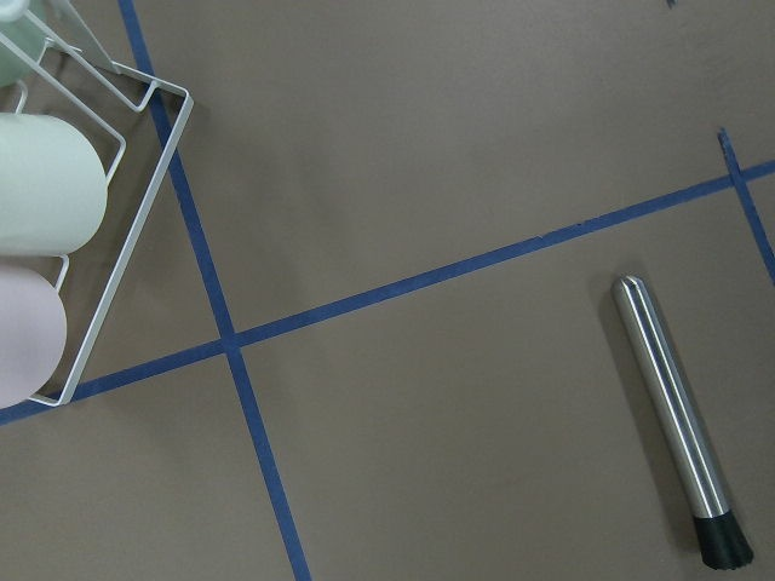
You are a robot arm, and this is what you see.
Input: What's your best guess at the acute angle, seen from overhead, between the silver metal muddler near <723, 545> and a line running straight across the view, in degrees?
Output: about 73 deg
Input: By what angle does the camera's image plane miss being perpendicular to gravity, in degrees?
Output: about 8 deg
